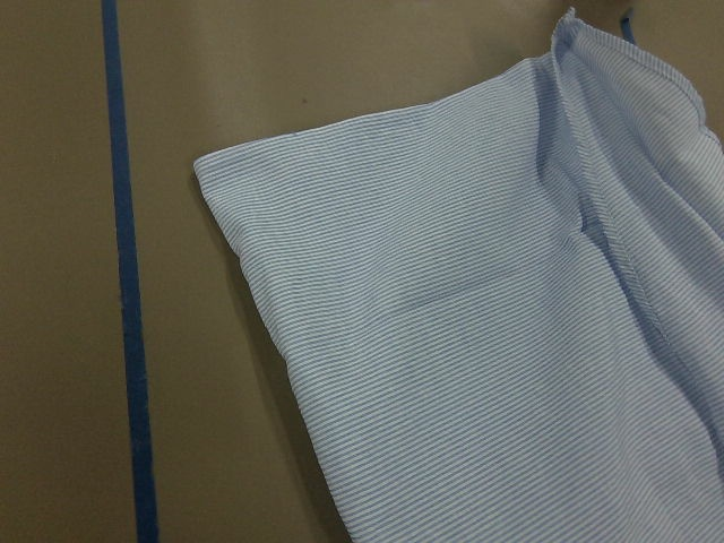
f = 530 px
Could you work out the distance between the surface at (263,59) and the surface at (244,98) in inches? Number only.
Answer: 1.4
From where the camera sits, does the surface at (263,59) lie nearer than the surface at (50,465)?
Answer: No
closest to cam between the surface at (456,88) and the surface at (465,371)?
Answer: surface at (465,371)
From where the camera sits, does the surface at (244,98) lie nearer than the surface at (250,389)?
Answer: No
